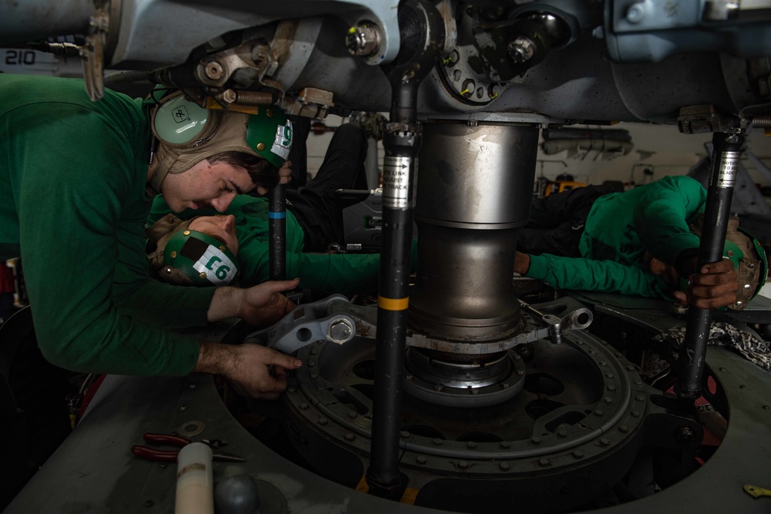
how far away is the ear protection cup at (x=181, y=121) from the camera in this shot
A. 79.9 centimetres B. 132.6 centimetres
B.
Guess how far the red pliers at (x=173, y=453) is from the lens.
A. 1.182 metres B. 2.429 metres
A.
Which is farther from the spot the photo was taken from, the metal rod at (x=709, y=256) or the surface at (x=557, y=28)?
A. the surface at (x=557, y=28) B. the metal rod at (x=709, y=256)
B.
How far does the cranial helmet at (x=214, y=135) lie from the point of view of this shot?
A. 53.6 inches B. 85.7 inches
A.
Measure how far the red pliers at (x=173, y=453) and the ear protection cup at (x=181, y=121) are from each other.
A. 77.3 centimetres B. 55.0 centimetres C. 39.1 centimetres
B.
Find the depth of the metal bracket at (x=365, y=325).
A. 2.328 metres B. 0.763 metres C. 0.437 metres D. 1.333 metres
D.
